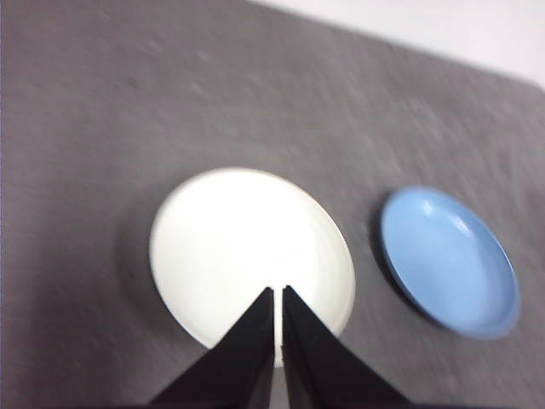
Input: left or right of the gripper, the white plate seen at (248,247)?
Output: left
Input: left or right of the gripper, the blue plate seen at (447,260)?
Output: right
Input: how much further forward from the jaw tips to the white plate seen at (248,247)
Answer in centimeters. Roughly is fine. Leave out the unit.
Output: 25
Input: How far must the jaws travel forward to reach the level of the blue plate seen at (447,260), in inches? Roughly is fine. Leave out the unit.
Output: 13
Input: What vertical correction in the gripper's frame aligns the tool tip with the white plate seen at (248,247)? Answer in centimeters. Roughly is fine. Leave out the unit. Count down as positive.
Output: 11
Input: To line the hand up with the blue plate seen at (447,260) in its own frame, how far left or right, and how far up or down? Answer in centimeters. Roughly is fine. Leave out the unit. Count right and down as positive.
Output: 22, 17
